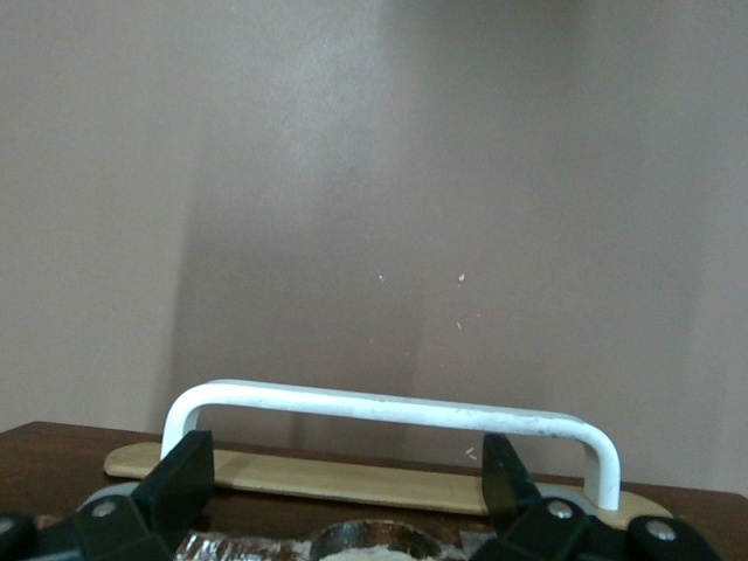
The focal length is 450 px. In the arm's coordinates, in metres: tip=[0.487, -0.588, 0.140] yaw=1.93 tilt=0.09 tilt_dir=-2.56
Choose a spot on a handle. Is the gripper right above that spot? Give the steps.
Handle: pixel (386, 407)
Going straight down, the gripper lands at: (349, 456)
Offset right in the picture ≈ 0.013 m
Offset up in the picture ≈ 0.022 m
Picture right, in the arm's axes = (cos(yaw), sin(yaw)) = (cos(1.93), sin(1.93)) = (-0.352, 0.936)
Picture up, in the arm's axes = (-sin(yaw), cos(yaw)) = (-0.936, -0.352)
Move = offset right × picture right + offset up × picture up = 0.013 × (-0.352, 0.936) + 0.022 × (-0.936, -0.352) = (-0.025, 0.004) m
Target = tip + move = (0.487, -0.588) + (-0.025, 0.004) = (0.462, -0.584) m
Length of the move = √((-0.025)² + 0.004²) = 0.025 m
Lined up (within 0.02 m)? 0.025 ≥ 0.02, so no
